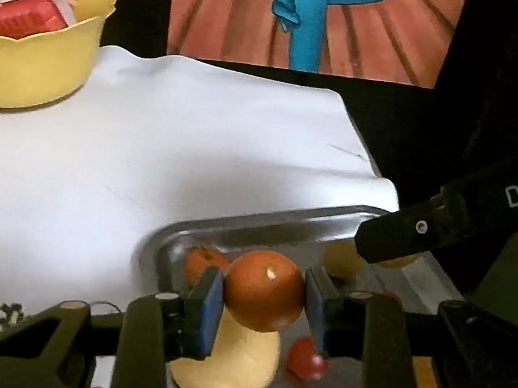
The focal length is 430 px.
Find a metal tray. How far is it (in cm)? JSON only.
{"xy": [299, 236], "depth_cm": 31.8}
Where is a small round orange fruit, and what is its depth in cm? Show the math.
Pixel: (264, 288)
Endpoints: (264, 251), (264, 331)
Span in the image = 331 − 251 = 80 px
Physical span ≈ 3.0 cm
Distance = focal length × physical span ÷ span in the image = 430 × 3.0 ÷ 80 = 16.1 cm
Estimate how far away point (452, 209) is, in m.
0.12
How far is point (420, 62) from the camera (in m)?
0.89
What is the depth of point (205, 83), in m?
0.53
